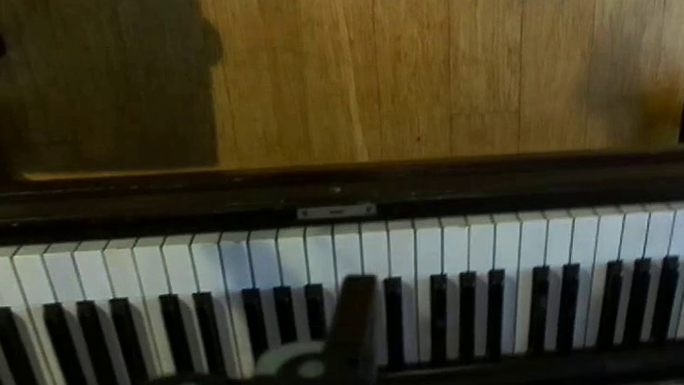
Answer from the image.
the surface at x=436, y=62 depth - 1.300 m
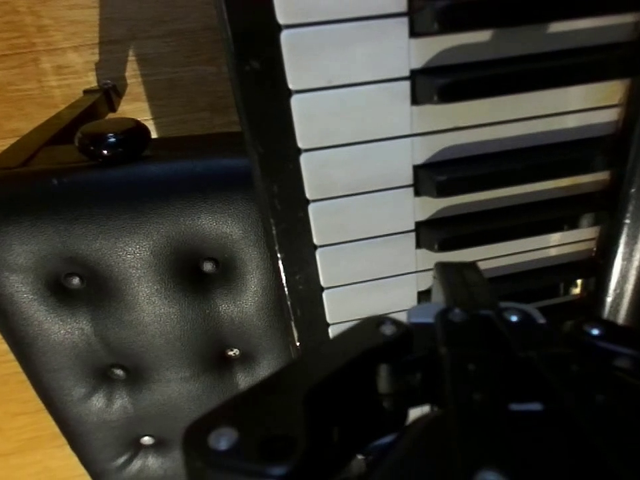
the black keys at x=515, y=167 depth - 0.209 m
